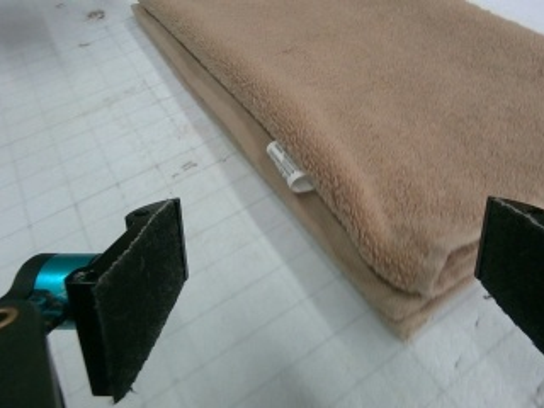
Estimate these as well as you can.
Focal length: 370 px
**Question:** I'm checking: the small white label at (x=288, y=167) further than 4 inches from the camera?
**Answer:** yep

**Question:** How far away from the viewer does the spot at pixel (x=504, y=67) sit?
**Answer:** That's 20.3 centimetres.

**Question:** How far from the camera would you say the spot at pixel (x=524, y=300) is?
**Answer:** I'd say 8.1 centimetres.

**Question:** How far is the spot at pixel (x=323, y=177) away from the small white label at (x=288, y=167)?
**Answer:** The distance is about 2.1 centimetres.

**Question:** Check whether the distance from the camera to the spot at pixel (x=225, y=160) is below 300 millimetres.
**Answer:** yep

